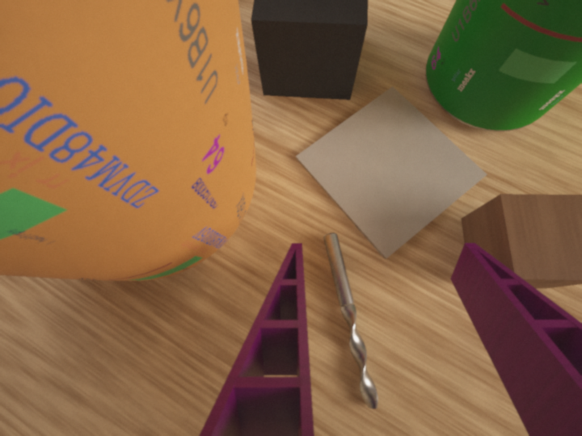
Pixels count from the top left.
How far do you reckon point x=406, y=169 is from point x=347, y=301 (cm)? 5.7 cm
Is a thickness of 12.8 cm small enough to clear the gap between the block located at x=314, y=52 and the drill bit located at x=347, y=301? No
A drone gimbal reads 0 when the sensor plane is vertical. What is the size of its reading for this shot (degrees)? 73 deg
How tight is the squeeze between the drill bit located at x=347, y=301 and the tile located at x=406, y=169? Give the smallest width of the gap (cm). 0.8 cm
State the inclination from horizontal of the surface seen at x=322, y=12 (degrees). 0 deg
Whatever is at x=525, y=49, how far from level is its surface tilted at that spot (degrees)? 90 deg
